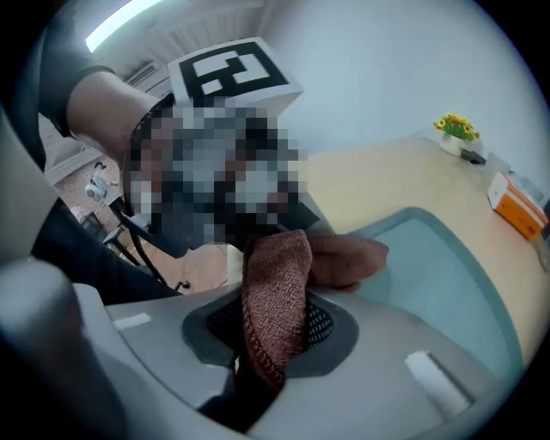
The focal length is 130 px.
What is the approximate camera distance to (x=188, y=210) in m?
0.082

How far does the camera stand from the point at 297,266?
0.224 feet

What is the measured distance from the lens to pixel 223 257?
3.576 ft

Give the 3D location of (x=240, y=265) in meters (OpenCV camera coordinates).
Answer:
(-0.041, 0.059, 0.144)

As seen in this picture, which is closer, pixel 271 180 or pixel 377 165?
pixel 271 180

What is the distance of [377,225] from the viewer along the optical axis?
0.132 m

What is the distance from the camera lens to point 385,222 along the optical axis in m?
0.129

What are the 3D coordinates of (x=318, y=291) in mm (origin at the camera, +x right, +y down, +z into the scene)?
(25, 43, 66)

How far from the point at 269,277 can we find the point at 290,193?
58mm

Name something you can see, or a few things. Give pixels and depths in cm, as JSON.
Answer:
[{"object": "brown cloth", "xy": [277, 279], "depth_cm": 6.5}]

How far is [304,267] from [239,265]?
10.1 cm

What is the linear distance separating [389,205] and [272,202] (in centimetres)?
18.3

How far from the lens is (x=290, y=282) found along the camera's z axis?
0.065 metres

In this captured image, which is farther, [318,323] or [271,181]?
[271,181]

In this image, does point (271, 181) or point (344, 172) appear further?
point (344, 172)

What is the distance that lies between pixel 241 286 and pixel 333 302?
0.172 ft

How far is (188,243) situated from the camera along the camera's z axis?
3.83 inches

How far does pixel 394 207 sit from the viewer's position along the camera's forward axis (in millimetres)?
149
